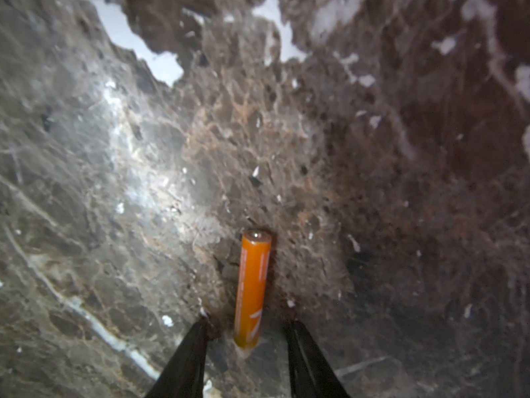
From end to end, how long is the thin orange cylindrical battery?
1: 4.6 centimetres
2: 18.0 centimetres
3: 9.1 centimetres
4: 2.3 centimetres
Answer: 1
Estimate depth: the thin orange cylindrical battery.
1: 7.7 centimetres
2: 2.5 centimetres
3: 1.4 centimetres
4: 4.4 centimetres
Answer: 1
